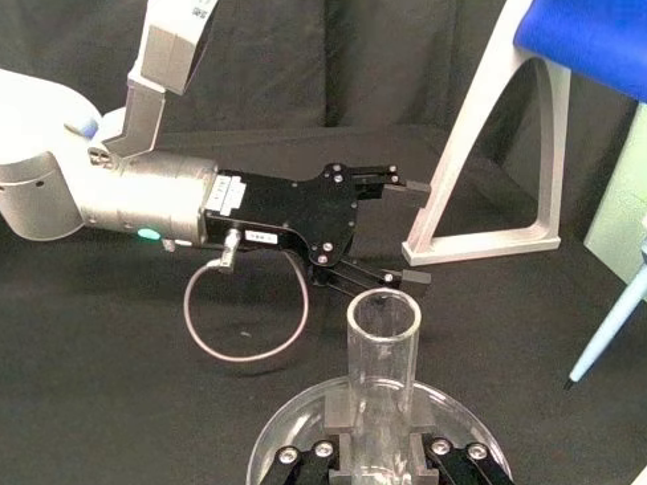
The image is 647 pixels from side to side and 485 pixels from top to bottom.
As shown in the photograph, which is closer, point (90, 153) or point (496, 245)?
point (90, 153)

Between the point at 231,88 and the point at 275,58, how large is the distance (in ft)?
0.24

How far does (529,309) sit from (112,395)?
0.34 metres

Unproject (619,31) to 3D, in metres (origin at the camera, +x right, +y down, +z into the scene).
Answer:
(0.178, -0.127, 0.303)

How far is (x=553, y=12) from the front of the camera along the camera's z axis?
1.174 ft

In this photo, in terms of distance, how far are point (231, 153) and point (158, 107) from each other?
43.8 cm

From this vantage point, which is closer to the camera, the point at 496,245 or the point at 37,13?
the point at 496,245

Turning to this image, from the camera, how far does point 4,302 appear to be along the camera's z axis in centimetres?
43.2

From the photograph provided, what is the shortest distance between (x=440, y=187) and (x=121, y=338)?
0.957 ft

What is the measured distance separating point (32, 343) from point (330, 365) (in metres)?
0.22

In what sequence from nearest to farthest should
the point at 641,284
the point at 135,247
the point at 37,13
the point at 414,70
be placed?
the point at 641,284 → the point at 135,247 → the point at 37,13 → the point at 414,70

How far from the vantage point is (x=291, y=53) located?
0.72 metres

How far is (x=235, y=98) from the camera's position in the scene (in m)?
0.74

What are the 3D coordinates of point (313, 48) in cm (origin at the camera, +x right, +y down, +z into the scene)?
(-1.3, -26.9, 71.8)

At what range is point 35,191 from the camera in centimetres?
32.8

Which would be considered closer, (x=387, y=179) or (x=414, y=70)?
(x=387, y=179)

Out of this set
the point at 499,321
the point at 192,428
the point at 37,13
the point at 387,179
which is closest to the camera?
the point at 192,428

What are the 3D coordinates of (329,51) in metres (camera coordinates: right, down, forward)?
(0.009, -0.273, 0.738)

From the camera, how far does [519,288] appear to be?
477 mm

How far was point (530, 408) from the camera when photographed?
363 mm

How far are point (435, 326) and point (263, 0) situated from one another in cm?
48.5

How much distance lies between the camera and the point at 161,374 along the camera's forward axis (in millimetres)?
375

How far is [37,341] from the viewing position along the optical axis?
39.8 centimetres
